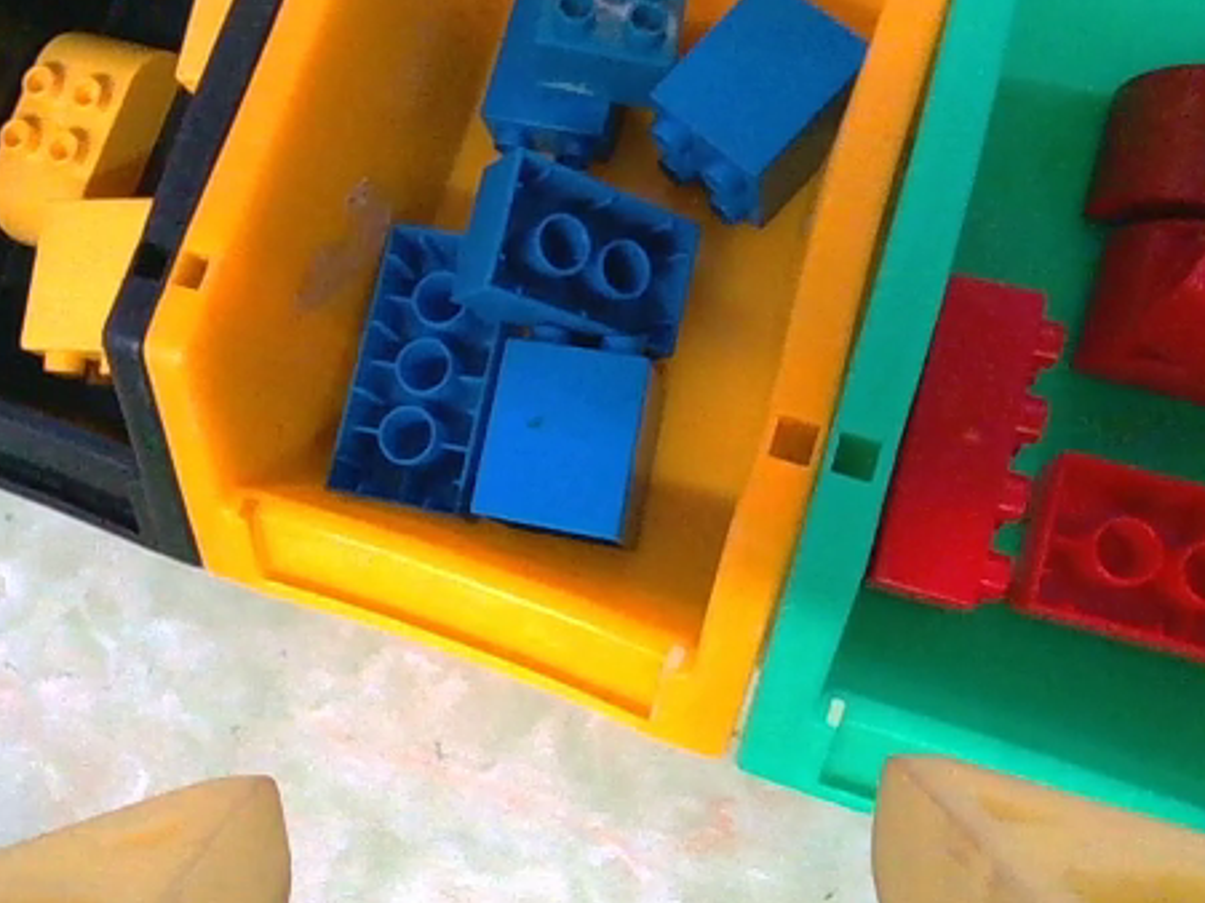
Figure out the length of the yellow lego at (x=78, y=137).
~6.0 cm
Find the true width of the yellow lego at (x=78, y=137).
~3.7 cm
